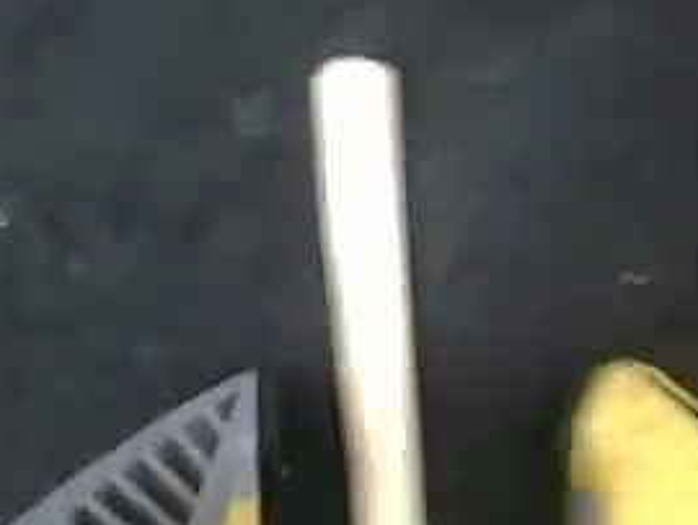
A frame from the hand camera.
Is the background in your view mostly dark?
Yes, it is mostly dark.
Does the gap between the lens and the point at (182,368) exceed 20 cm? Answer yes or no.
no
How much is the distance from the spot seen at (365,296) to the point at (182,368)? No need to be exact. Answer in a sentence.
I'd say 2 cm.
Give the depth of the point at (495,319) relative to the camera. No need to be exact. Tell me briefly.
Roughly 11 cm.
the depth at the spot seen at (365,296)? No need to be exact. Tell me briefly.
Maybe 11 cm.
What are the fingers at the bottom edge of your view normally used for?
They are normally used for gripping and holding objects.
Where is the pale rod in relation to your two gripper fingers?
The pale rod is between the two gripper fingers, extending up beyond their tips.
